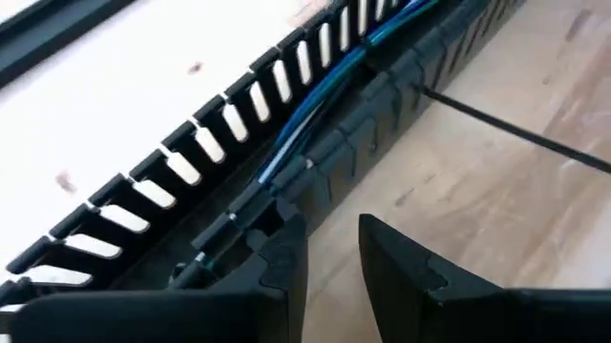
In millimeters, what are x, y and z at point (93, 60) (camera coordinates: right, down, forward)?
(-141, -75, 201)

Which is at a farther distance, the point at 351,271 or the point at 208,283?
the point at 351,271

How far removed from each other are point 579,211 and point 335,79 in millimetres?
121

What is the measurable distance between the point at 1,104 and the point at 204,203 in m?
0.159

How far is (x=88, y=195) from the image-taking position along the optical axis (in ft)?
0.501

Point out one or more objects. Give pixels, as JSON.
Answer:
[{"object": "cables", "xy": [315, 113]}]

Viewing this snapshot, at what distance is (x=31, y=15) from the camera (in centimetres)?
22.2

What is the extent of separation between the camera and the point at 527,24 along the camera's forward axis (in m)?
0.175

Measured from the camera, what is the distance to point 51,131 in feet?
0.575

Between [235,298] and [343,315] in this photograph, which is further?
[343,315]

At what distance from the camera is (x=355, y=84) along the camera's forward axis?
6.43 inches

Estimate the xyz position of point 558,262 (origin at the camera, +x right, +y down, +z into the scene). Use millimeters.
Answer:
(98, 35, 120)

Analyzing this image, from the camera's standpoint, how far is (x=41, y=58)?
0.207m

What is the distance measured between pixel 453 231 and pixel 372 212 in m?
0.034

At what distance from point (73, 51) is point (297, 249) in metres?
0.227

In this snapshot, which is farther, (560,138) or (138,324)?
(560,138)

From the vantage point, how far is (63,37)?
8.23 inches

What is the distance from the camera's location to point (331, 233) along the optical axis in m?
0.133
